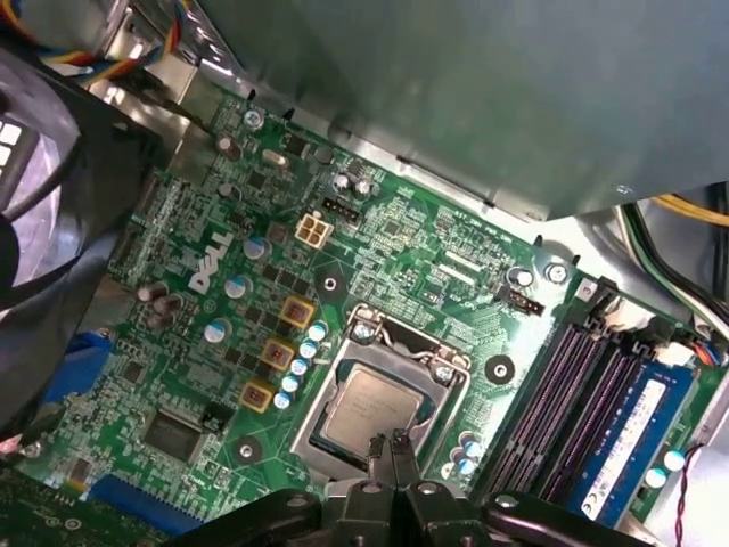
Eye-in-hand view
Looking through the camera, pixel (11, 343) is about 0.12 metres away.
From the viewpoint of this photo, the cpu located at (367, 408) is 0.17 metres away.
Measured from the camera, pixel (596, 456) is 0.16 metres away.
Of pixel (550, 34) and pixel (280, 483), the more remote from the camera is pixel (280, 483).
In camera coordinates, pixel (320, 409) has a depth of 0.17 metres.
